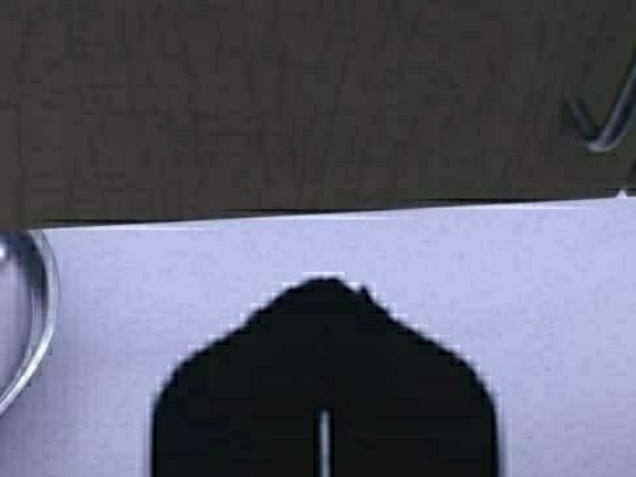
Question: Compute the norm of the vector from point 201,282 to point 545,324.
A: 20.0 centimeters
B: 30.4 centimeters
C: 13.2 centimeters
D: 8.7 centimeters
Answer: B

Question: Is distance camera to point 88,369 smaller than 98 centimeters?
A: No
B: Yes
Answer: B

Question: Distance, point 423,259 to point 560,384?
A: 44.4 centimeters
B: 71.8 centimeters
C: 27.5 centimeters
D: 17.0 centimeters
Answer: D

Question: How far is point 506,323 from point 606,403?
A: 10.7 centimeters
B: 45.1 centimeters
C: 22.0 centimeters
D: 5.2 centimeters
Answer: A

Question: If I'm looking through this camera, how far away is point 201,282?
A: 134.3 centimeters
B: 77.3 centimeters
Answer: B

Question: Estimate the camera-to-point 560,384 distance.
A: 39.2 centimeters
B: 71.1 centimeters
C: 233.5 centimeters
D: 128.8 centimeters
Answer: B

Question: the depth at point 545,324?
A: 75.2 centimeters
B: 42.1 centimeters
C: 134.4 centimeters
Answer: A

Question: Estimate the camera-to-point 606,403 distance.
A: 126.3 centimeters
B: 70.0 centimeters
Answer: B

